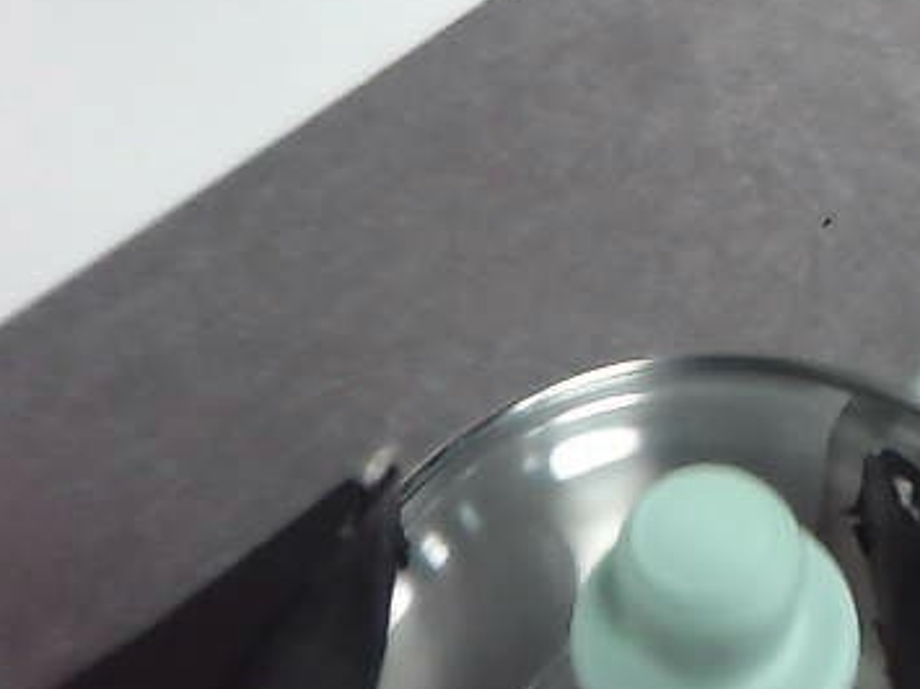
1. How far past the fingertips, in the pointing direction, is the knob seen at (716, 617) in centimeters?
The knob seen at (716, 617): 5 cm.
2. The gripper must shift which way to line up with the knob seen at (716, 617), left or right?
Looks like right.
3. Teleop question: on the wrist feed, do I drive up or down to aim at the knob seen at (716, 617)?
It has to go down to point at the knob seen at (716, 617).
